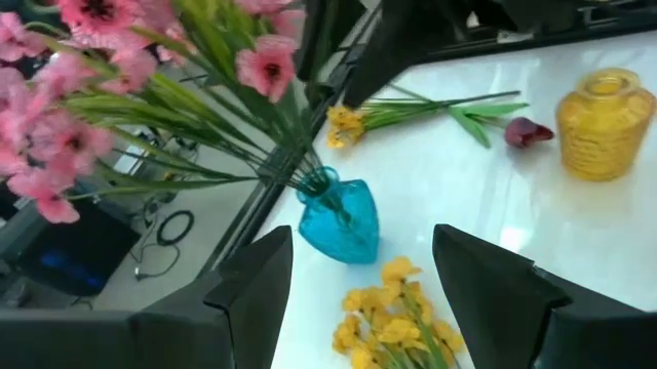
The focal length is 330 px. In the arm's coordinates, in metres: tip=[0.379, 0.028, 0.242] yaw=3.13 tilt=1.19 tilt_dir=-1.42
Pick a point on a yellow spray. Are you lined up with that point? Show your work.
Yellow spray: at (395, 306)
Going straight down, the gripper lands: below the picture
Gap right in the picture ≈ -0.029 m
Gap up in the picture ≈ 0.077 m
Picture right, in the arm's axes = (cos(yaw), sin(yaw)) = (cos(3.13), sin(3.13)) = (-1.000, 0.012)
Picture up, in the arm's axes = (-sin(yaw), cos(yaw)) = (-0.012, -1.000)
Move = gap right × picture right + gap up × picture up = -0.029 × (-1.000, 0.012) + 0.077 × (-0.012, -1.000) = (0.028, -0.077) m
Target = tip + move = (0.379, 0.028) + (0.028, -0.077) = (0.407, -0.049) m
Distance to move = √(0.028² + (-0.077)²) = 0.082 m
Lined up (within 0.02 m)? 0.082 ≥ 0.02, so no
